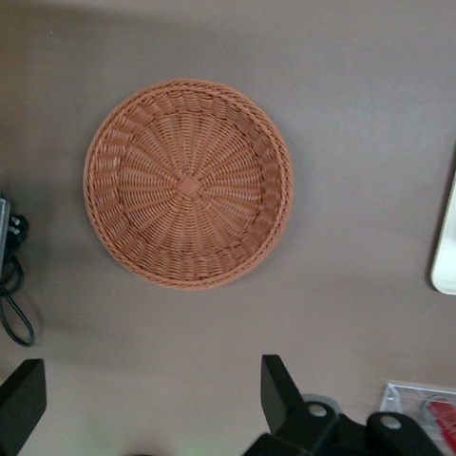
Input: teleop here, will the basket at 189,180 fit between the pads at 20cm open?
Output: No.
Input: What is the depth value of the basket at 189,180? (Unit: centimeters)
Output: 54.9cm.
